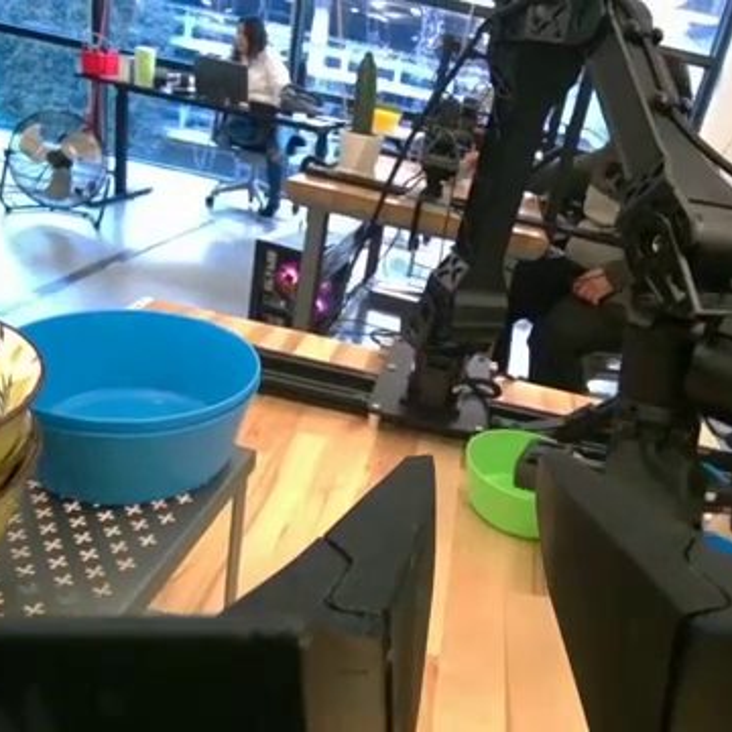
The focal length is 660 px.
<question>I need the approach-axis distance from the fingertips to the blue bowl near (153, 373).</question>
<answer>24.9cm</answer>
<question>Would you say the blue bowl near (153, 373) is left or right of the gripper?</question>
<answer>Left</answer>
